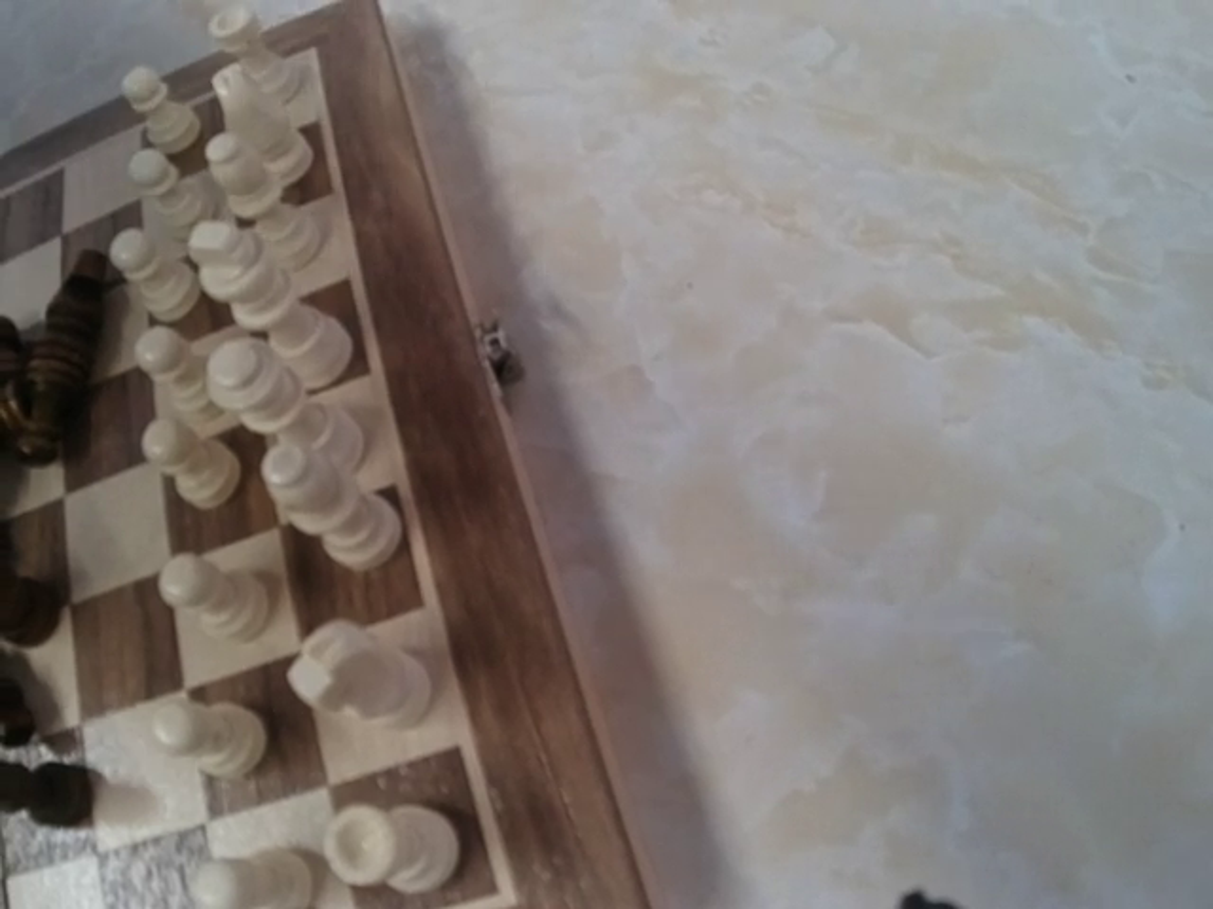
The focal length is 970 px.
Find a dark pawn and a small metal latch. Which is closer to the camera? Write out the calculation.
Dark pawn: at (52, 790), depth ≈ 19.0 cm
Small metal latch: at (503, 360), depth ≈ 24.6 cm
Compare the depths: 19.0 < 24.6
Closer to the camera: dark pawn
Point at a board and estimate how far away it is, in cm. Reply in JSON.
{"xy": [503, 756], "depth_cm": 18.8}
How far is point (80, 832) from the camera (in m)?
0.196
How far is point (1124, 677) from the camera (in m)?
0.194
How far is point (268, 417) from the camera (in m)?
0.189
